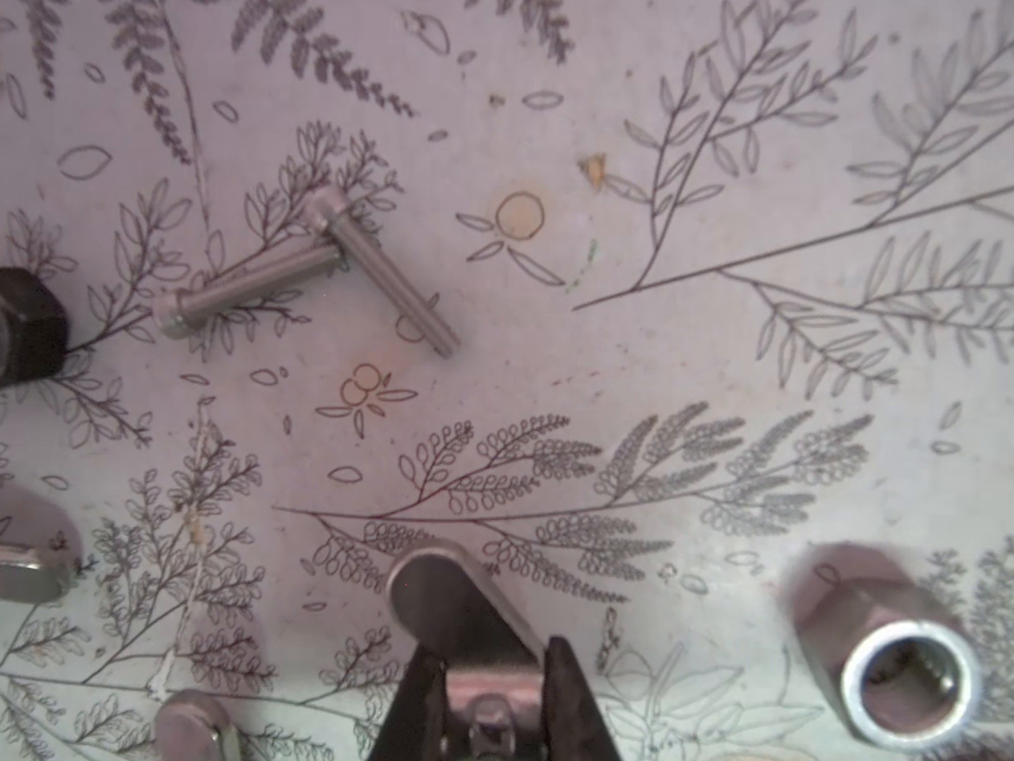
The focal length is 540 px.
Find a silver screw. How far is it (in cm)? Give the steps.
Position in the image: (327, 207)
Edges: (309, 193), (459, 343)
Apparent span = √((459 − 309)² + (343 − 193)²) = 212 px
Actual span ≈ 3.6 cm
Depth = focal length × actual span / apparent span = 540 × 3.6 / 212 = 9.2 cm
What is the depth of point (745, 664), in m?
0.105
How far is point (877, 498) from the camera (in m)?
0.100
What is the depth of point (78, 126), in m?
0.102
